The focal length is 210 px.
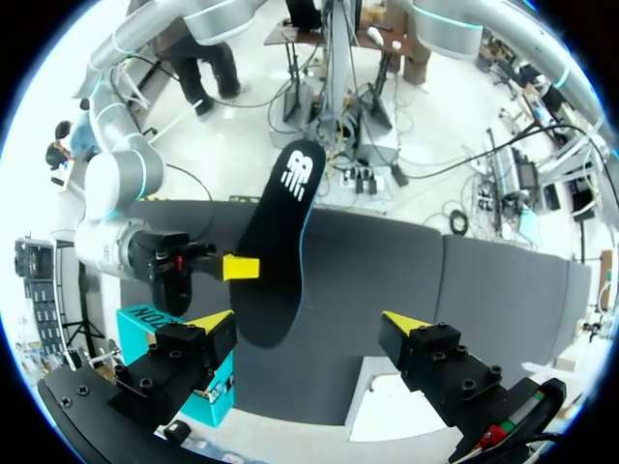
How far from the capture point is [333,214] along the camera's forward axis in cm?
55.2

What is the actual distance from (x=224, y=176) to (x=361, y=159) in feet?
3.272

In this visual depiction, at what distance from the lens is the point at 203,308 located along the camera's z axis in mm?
544

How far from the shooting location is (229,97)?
149.7 centimetres

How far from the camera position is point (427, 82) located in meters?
1.428

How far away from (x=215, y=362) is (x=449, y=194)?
5.528 ft

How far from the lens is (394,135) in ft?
3.350

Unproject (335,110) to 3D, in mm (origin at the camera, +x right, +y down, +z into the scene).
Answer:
(142, -714, 988)

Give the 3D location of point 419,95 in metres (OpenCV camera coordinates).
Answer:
(1.058, -1.376, 1.410)

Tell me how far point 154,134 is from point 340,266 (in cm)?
238.3

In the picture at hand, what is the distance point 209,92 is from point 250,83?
487mm

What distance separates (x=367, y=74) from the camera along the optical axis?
145.8 cm

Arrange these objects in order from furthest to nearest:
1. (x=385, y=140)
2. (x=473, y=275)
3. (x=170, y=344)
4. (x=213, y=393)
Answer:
(x=385, y=140)
(x=473, y=275)
(x=213, y=393)
(x=170, y=344)

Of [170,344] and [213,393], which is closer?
[170,344]

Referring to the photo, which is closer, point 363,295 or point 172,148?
point 363,295

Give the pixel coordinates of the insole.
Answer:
(275,250)

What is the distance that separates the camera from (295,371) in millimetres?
504

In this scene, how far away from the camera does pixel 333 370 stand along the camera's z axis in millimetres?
498
